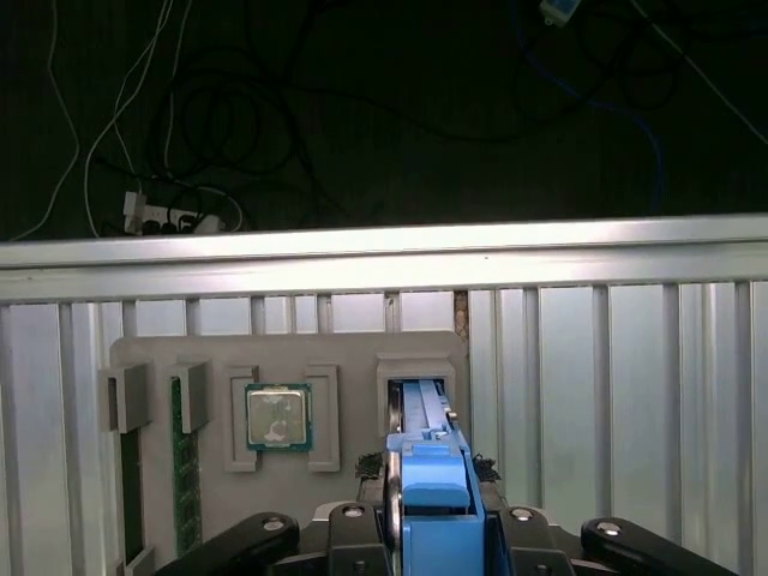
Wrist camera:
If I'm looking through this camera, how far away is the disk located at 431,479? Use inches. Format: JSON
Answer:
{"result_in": 4.7}
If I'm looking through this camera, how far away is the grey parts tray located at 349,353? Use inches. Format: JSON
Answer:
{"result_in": 10.6}
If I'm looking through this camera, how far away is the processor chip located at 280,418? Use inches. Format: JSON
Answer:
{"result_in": 10.3}
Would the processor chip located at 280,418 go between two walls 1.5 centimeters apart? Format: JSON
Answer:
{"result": false}
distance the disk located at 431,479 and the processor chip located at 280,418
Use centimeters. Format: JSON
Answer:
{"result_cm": 15.8}
